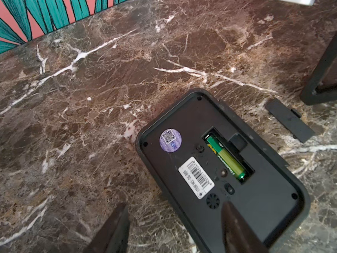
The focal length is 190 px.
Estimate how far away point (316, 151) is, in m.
0.207
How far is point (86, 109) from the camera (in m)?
0.273
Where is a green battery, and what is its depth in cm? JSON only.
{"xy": [225, 158], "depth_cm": 18.9}
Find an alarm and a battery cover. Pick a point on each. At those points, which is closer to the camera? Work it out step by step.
Alarm: at (267, 203), depth ≈ 16.2 cm
Battery cover: at (289, 120), depth ≈ 22.6 cm
Compare the depths: 16.2 < 22.6
Answer: alarm
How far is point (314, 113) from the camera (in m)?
0.225
